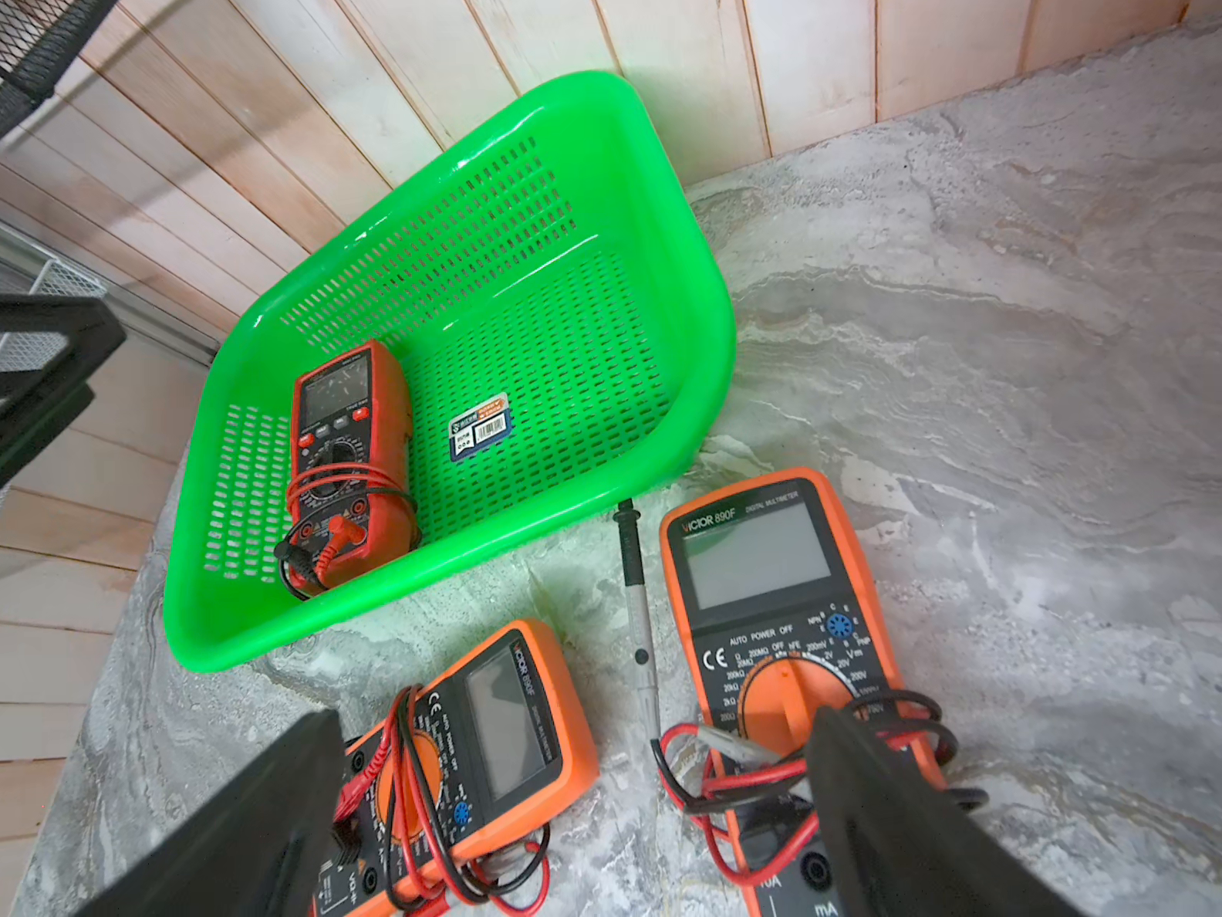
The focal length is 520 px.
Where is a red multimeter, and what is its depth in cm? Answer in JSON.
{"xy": [349, 500], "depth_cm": 33.6}
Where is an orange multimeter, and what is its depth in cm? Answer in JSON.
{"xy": [776, 606], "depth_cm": 21.5}
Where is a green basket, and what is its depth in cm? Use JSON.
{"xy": [529, 275], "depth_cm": 40.7}
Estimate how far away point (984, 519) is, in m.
0.227
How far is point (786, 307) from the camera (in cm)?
30.6
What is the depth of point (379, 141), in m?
0.407
